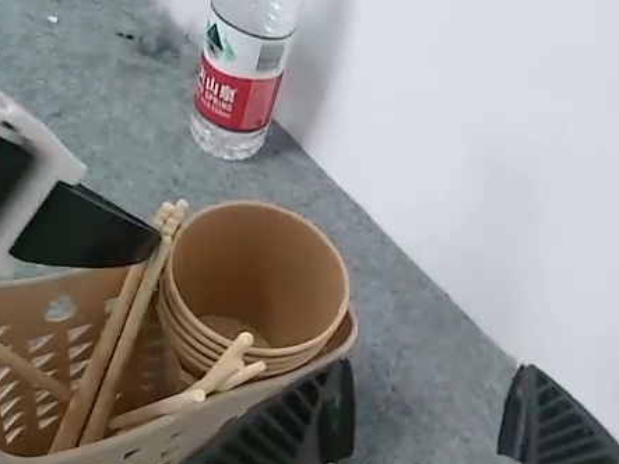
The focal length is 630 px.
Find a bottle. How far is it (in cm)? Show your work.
Location: (243, 53)
Opposite edges: (206, 30), (289, 53)
Apparent size = sqrt((289 - 206)^2 + (53 - 30)^2) = 86 px
Actual size: about 6.0 cm
Distance = focal length * actual size / apparent size = 630 * 6.0 / 86 = 44.0 cm
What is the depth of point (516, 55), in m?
0.42
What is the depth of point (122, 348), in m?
0.26
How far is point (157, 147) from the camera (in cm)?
51.6
